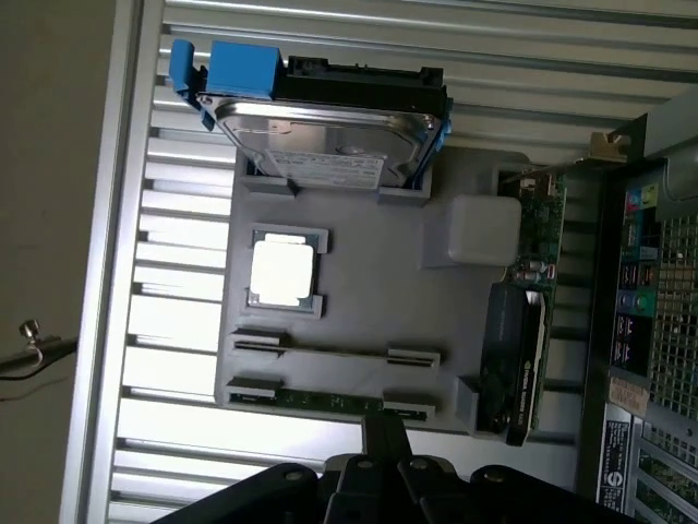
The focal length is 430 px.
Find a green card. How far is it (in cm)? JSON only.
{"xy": [525, 328], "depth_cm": 24.0}
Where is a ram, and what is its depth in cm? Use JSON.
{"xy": [327, 401], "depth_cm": 30.7}
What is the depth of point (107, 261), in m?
0.33
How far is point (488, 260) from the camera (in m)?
0.18
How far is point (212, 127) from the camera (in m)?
0.20
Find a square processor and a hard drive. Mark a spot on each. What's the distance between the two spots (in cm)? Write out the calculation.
Square processor: at (284, 270), depth ≈ 30.4 cm
Hard drive: at (327, 131), depth ≈ 18.5 cm
Offset across the image ≈ 7.1 cm
Depth offset = 30.4 − 18.5 = 11.9 cm
Total distance = √(offset across the image² + depth offset²) = √(7.1² + 11.9²) = 13.9 cm
